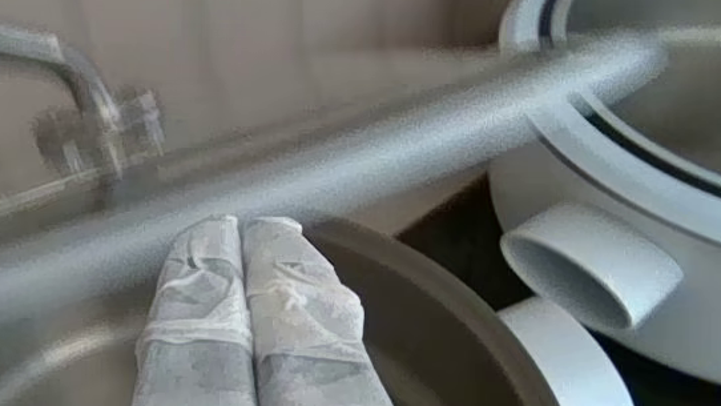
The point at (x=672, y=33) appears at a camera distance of 68 centimeters.
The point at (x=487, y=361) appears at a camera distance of 39 centimeters.
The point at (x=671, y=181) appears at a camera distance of 45 centimeters.
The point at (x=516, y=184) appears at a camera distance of 52 centimeters.
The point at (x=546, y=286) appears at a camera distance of 48 centimeters.
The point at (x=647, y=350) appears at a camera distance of 50 centimeters.
